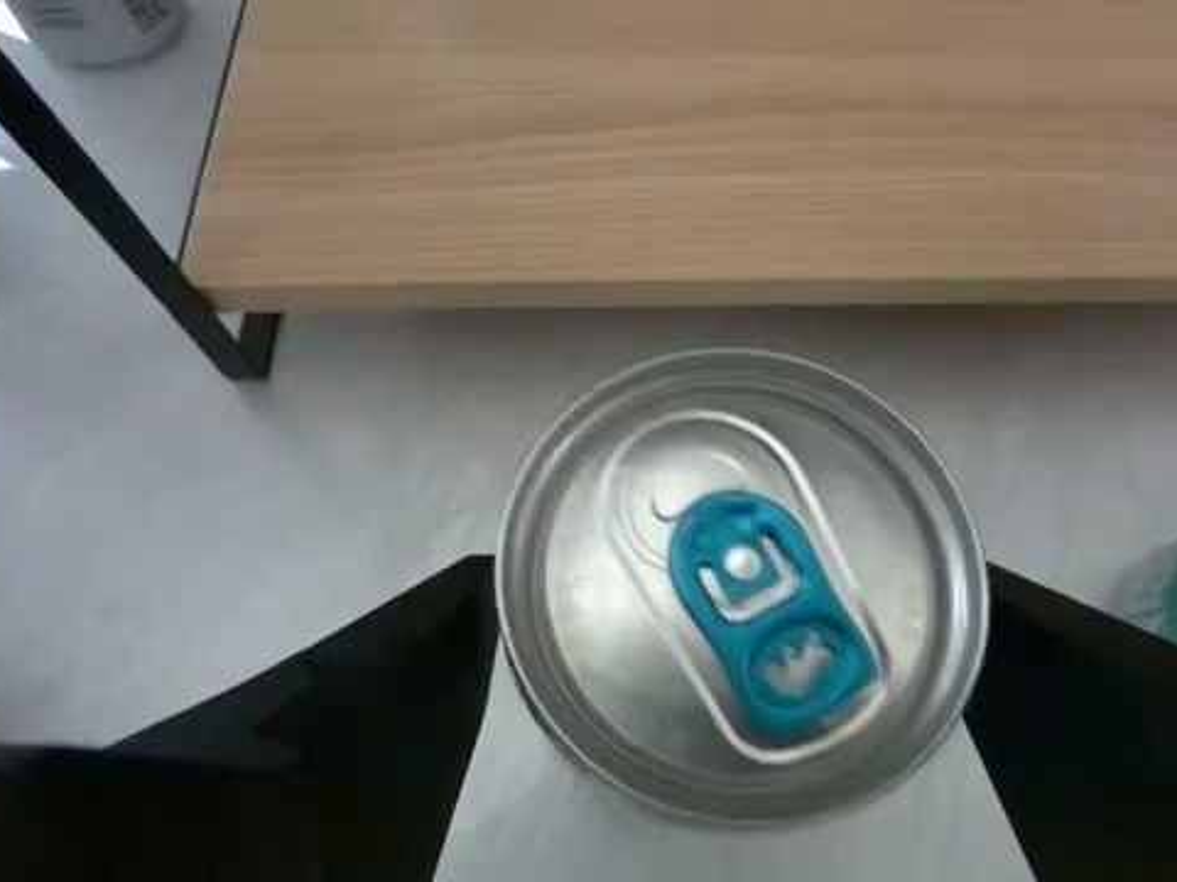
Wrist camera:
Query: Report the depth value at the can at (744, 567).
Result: In this image, the depth of the can at (744, 567) is roughly 0.082 metres.
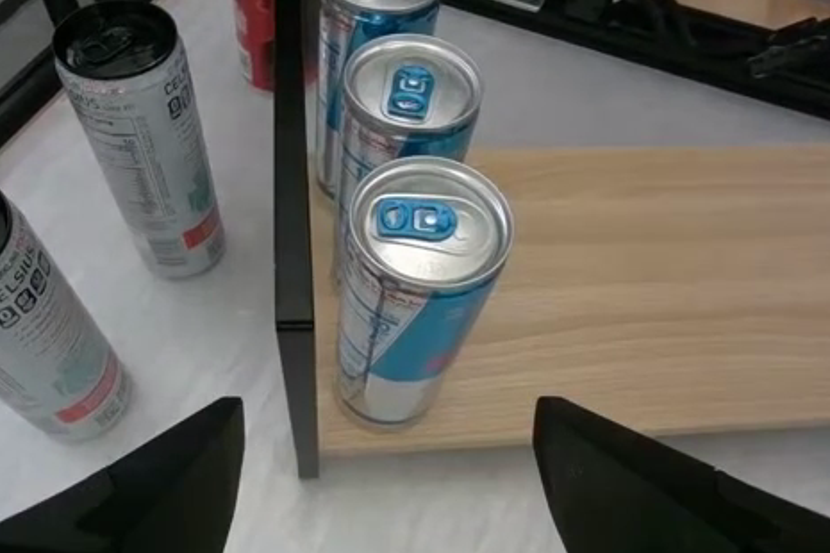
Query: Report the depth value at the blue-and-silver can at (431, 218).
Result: In this image, the depth of the blue-and-silver can at (431, 218) is roughly 0.182 metres.
